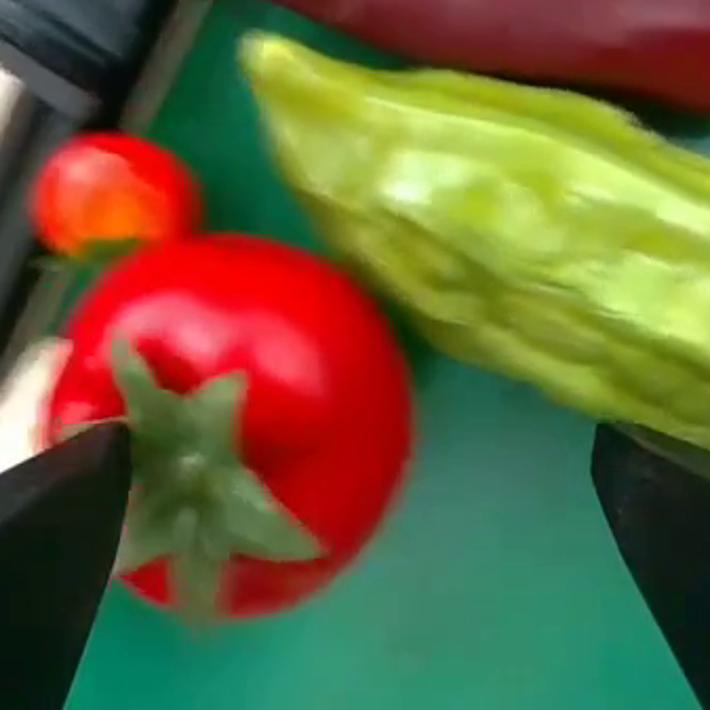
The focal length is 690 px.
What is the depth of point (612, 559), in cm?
15.7
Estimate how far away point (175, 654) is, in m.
0.189
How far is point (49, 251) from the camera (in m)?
0.168
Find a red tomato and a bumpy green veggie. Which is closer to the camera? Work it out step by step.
Red tomato: at (116, 190), depth ≈ 14.1 cm
Bumpy green veggie: at (656, 279), depth ≈ 10.2 cm
Compare the depths: 10.2 < 14.1
Closer to the camera: bumpy green veggie
